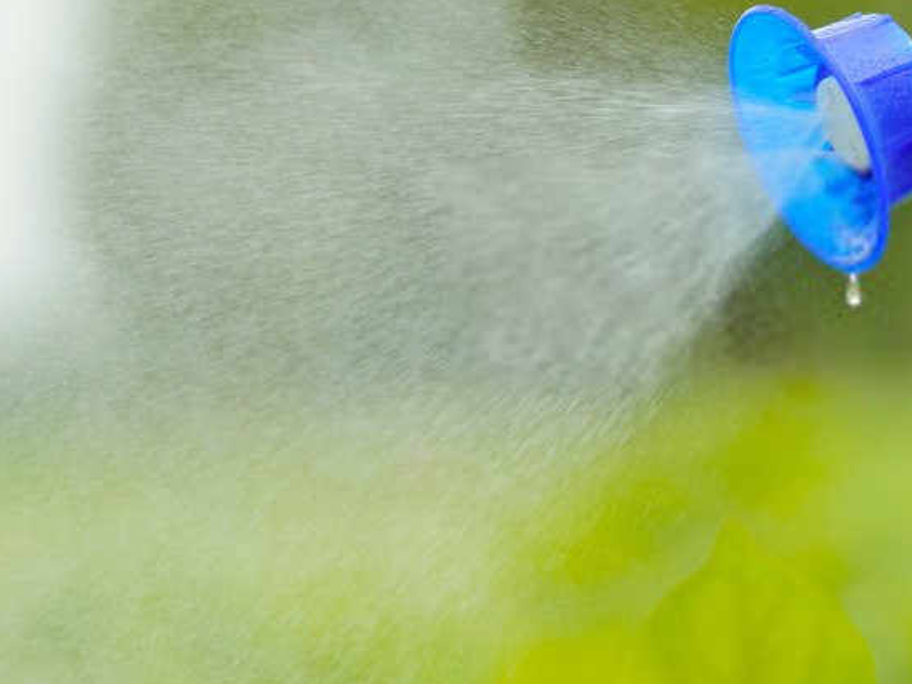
From the lens, the spot at x=187, y=218 is about 910mm away.
The z-distance from the camera to the blue spray nozzle at pixel x=836, y=123 is 917mm.
From the viewpoint of this photo, the spot at x=345, y=401 is 945mm away.
The depth of the spot at x=115, y=177 is 907mm.
The estimated depth of the spot at x=327, y=471 from the camera is 933mm.
The distance of the spot at x=345, y=401 from the blue spray nozzle at pixel x=836, y=123 is about 154mm.
